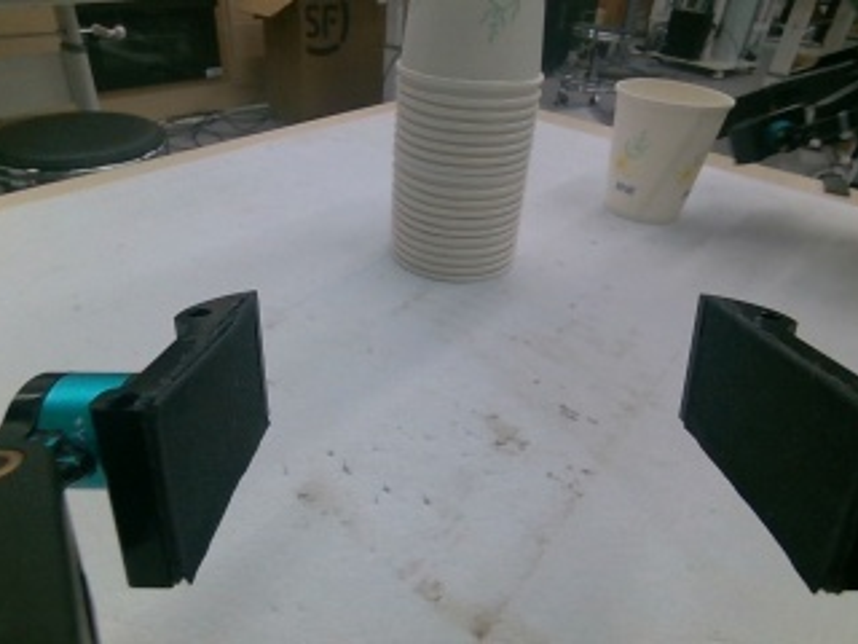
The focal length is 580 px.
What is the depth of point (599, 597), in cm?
17.0
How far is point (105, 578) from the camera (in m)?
0.164
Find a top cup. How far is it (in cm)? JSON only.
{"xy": [473, 38], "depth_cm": 25.1}
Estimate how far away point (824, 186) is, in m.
0.543
